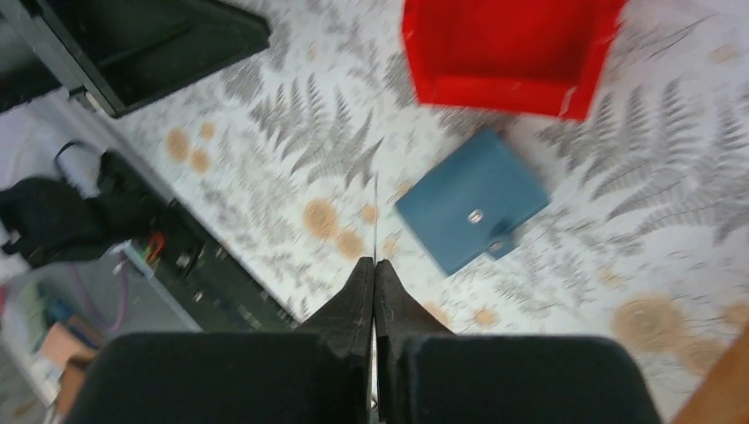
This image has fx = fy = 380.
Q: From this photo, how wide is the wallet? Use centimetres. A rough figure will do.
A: 10 cm
